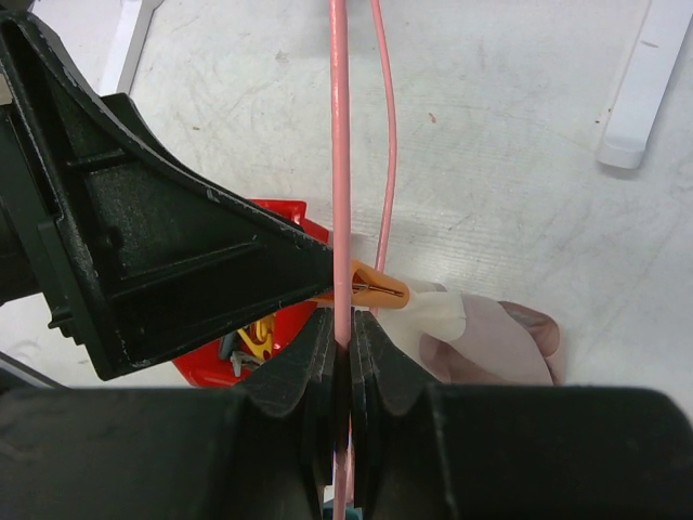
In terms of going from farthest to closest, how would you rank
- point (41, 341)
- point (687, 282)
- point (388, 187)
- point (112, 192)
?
1. point (41, 341)
2. point (388, 187)
3. point (687, 282)
4. point (112, 192)

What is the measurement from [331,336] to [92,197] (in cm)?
8.1

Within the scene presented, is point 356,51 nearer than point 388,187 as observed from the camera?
No

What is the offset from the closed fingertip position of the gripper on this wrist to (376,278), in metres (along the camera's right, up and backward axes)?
(0.016, 0.010, -0.027)

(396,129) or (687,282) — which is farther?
(396,129)

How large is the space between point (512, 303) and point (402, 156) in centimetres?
16.6

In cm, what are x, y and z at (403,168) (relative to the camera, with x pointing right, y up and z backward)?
(5.5, 8.4, -40.0)

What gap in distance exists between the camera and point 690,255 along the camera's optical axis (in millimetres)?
309

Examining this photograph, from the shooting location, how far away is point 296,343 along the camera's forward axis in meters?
0.106

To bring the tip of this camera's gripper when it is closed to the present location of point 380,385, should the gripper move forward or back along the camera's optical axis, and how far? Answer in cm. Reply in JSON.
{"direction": "back", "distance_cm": 7.0}

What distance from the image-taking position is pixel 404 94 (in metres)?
0.410

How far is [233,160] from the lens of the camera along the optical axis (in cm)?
47.4

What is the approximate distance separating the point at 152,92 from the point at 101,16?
174 mm

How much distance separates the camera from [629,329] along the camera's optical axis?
31.7 cm

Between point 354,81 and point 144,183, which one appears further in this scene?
point 354,81

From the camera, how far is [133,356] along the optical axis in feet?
0.416

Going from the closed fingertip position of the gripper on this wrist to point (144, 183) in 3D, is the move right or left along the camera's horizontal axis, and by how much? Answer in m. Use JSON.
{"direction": "left", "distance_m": 0.057}

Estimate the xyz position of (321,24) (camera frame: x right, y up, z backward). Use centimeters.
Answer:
(-2.5, 25.2, -45.6)

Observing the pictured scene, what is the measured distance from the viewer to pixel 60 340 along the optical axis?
53.7 cm

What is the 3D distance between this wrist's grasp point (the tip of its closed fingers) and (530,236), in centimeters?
25.8

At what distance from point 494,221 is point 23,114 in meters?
0.331

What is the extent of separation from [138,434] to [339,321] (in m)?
0.083

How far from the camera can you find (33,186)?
12.7 cm

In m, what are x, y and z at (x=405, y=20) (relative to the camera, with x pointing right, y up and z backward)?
(0.061, 0.237, -0.420)

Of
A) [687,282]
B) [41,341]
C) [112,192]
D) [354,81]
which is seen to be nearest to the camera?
[112,192]

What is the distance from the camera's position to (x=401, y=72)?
1.359 feet

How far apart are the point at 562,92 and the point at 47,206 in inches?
14.90
